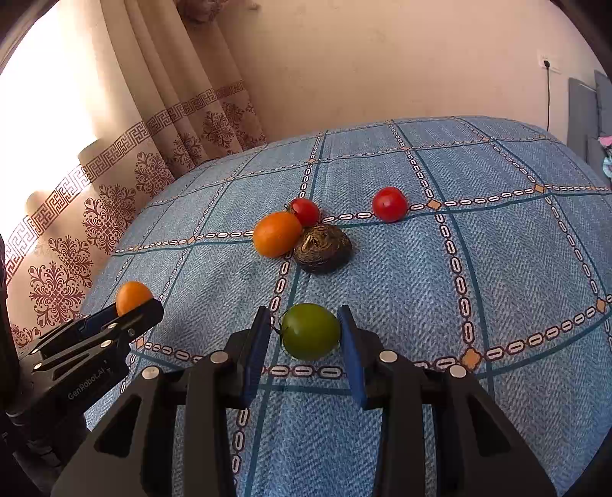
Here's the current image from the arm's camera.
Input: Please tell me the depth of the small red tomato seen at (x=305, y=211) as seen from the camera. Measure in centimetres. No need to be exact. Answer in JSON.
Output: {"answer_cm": 19}
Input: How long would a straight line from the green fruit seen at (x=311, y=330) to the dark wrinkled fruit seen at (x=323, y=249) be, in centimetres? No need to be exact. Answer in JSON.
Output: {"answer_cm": 7}
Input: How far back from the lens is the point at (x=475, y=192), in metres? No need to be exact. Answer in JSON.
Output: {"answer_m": 0.17}
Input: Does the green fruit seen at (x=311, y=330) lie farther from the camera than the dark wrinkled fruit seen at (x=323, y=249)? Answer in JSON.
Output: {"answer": false}
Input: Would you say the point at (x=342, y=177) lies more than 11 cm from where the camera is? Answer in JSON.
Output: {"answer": true}
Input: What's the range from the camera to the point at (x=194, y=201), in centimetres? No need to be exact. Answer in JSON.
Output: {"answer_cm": 32}
